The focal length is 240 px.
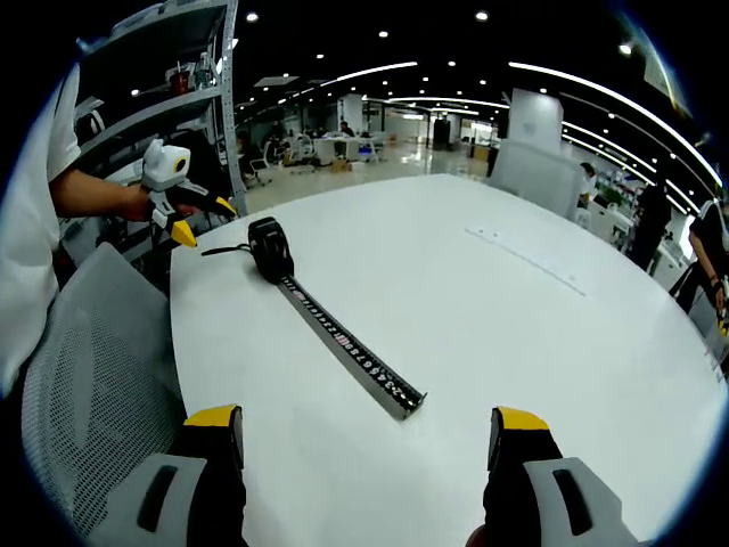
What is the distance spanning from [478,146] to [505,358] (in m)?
6.008

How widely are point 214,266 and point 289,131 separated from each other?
570.5 centimetres

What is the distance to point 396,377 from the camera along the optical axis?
0.207 meters

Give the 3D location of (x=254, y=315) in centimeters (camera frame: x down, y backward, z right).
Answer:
(3.4, -29.2, -15.0)

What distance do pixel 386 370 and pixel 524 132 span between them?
15.072 ft

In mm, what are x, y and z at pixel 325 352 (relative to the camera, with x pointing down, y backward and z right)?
(66, -243, -45)

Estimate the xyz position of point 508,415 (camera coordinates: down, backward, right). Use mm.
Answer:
(60, -90, 67)

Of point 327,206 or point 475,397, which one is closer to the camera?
point 475,397

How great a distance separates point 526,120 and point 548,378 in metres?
4.571

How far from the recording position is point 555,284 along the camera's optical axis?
0.330m

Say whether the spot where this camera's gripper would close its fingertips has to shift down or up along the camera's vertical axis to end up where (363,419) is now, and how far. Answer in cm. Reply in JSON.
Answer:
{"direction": "down", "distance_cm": 4.9}

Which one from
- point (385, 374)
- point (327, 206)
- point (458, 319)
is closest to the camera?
point (385, 374)

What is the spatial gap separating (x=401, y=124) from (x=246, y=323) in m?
6.238

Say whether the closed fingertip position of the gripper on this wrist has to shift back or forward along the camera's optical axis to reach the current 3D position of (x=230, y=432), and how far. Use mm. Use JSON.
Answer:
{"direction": "back", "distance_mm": 47}

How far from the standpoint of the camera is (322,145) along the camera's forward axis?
4303 millimetres

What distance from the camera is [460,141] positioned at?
4.789 metres

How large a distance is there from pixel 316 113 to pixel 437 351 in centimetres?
633.4

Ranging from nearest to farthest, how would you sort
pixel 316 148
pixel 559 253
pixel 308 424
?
1. pixel 308 424
2. pixel 559 253
3. pixel 316 148

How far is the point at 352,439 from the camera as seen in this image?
6.64 inches

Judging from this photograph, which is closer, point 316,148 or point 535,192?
point 535,192

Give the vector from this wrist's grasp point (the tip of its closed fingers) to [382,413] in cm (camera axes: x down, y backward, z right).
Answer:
(4.5, -6.3, 0.8)

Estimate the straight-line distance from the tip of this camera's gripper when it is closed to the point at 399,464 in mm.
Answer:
81

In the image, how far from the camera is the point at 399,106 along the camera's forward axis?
15.532ft

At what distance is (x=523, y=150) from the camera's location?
0.817 metres

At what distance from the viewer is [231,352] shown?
9.40 inches

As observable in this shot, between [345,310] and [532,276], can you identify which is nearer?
[345,310]

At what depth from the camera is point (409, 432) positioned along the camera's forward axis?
173 mm
